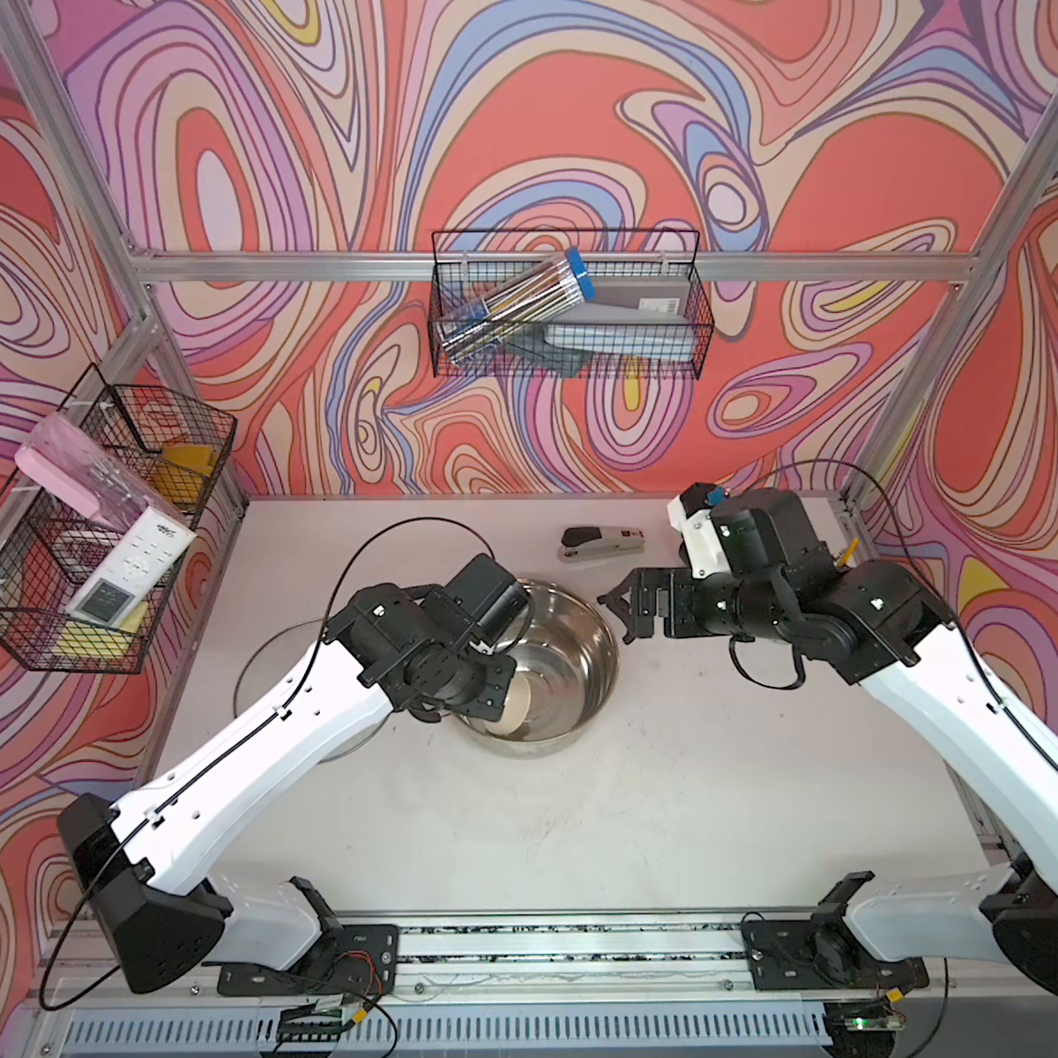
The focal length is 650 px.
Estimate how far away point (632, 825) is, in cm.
85.1
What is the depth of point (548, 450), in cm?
119.2
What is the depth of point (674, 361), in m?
0.94
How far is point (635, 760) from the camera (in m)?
0.91
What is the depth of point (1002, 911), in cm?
46.4
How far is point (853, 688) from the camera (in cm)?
47.7
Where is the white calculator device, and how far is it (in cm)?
(113, 592), 70.4 cm
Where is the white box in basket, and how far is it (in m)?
(640, 316), 0.900 m
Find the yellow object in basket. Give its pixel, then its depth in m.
(181, 473), 0.790 m
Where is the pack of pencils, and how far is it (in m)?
(564, 283), 0.791 m
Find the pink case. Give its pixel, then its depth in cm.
(104, 481), 73.4 cm
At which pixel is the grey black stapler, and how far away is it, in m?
(577, 543), 1.103 m
